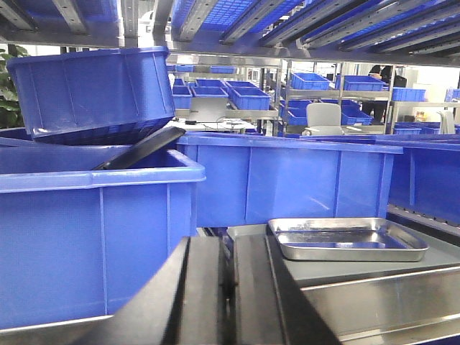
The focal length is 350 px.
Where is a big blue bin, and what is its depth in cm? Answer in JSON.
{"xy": [262, 179], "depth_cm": 67.9}
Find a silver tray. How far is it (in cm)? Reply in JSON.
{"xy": [305, 238], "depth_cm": 62.4}
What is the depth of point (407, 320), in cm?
49.6
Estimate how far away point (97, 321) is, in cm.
39.9
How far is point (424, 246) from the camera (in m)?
0.575
